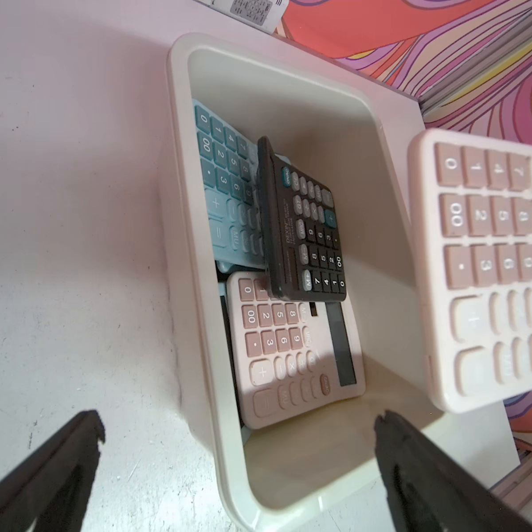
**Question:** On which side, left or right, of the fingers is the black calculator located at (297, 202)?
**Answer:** Right, no doubt.

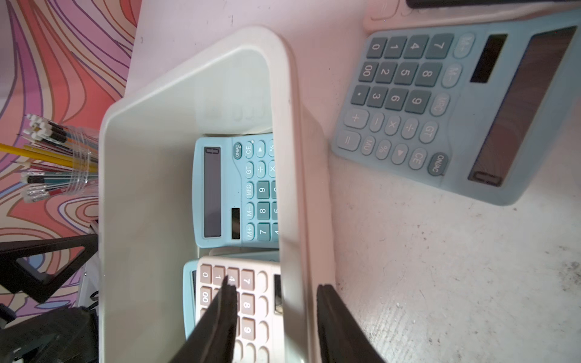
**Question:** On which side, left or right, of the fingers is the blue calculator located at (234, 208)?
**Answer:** Left, no doubt.

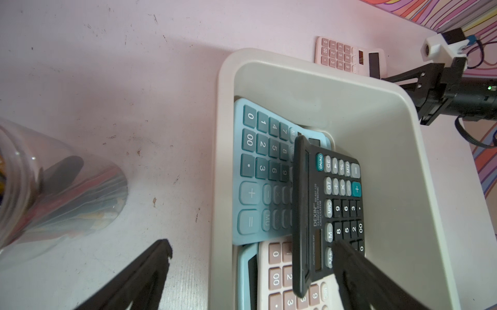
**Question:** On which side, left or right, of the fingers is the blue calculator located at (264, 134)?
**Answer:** Right, no doubt.

